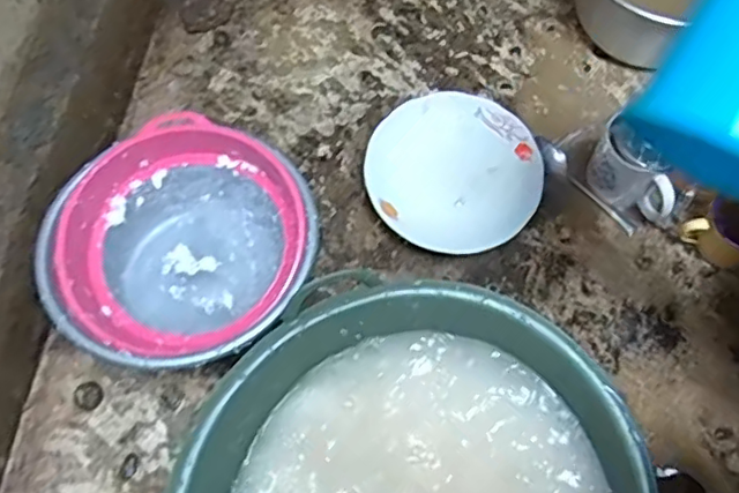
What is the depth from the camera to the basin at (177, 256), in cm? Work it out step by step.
Edge pixels: (34, 247), (317, 247)
Real size across the line of sight ~ 27.1 cm
Apparent size = 317 - 34 = 283 px
Focal length ~ 660 px
Depth = focal length * real size / apparent size = 660 * 27.1 / 283 = 63.2 cm
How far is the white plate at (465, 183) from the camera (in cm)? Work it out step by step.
Edge pixels: (362, 173), (545, 173)
Real size across the line of sight ~ 20.8 cm
Apparent size = 545 - 362 = 183 px
Depth = focal length * real size / apparent size = 660 * 20.8 / 183 = 75.0 cm
